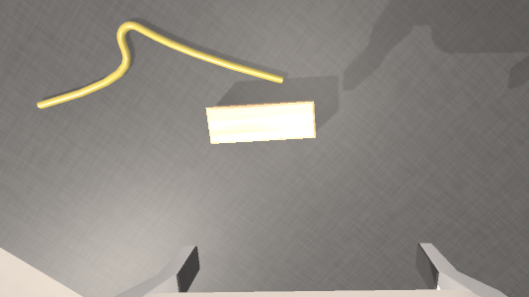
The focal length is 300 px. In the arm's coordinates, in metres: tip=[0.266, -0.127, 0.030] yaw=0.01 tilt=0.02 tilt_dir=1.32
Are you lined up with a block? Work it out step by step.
Block: pixel (262, 121)
Spot straight below the gripper: (306, 184)
Error right in the image ≈ -0.028 m
Error up in the image ≈ 0.051 m
Image right, in the arm's axes = (cos(yaw), sin(yaw)) = (cos(0.01), sin(0.01)) = (1.000, 0.010)
Image up, in the arm's axes = (-sin(yaw), cos(yaw)) = (-0.010, 1.000)
Move = error right × image right + error up × image up = -0.028 × (1.000, 0.010) + 0.051 × (-0.010, 1.000) = (-0.029, 0.051) m
New position = tip + move = (0.266, -0.127) + (-0.029, 0.051) = (0.237, -0.076) m
Length of the move = √((-0.029)² + 0.051²) = 0.059 m
Lined up (within 0.02 m)? 0.059 ≥ 0.02, so no
